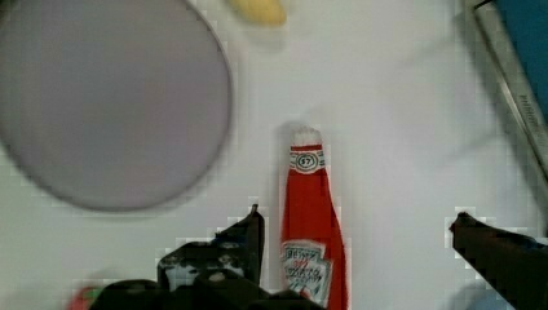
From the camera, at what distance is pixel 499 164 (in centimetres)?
41.4

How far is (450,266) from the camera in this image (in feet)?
1.364

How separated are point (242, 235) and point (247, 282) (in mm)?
31

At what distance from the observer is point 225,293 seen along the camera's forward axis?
93 millimetres

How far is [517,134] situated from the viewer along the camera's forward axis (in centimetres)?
41.1

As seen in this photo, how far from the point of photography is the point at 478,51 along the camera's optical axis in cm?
41.2

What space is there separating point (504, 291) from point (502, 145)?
1.059 feet

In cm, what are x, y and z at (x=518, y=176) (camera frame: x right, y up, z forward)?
(24.6, -2.6, 41.3)

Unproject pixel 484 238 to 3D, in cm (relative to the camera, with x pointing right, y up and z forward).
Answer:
(7.5, -3.2, 14.7)

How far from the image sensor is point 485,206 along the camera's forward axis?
1.362ft

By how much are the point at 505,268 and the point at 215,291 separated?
99mm

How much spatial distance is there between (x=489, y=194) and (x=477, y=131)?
0.219 ft

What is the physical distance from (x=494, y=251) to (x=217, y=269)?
97 mm

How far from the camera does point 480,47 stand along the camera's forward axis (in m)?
0.412

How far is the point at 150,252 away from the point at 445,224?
31.7 cm

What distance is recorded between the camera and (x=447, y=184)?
0.417 meters

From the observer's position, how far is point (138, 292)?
0.094 metres

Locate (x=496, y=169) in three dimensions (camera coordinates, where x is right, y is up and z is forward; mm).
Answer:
(224, -20, 414)
